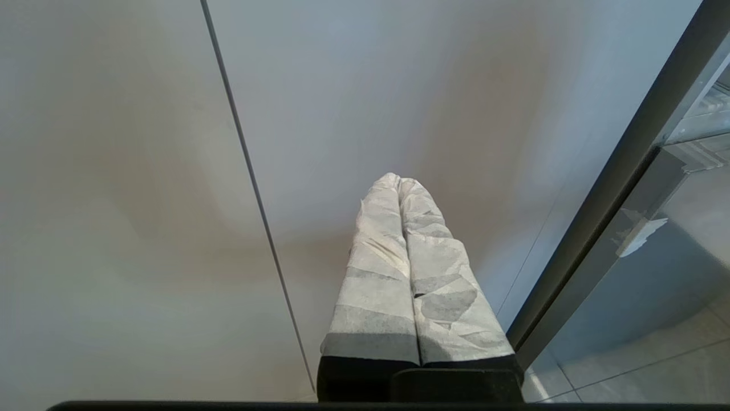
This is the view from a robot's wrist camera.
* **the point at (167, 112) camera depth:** 0.33 meters
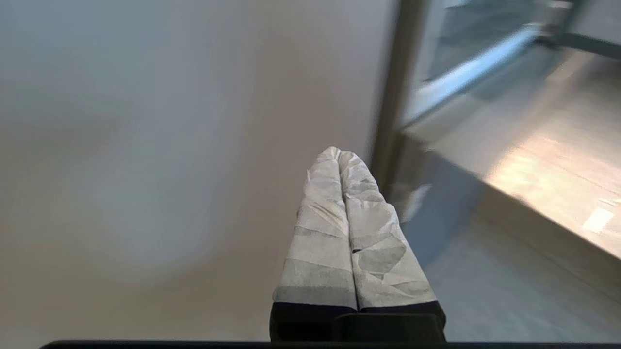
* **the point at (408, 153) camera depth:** 0.53 meters
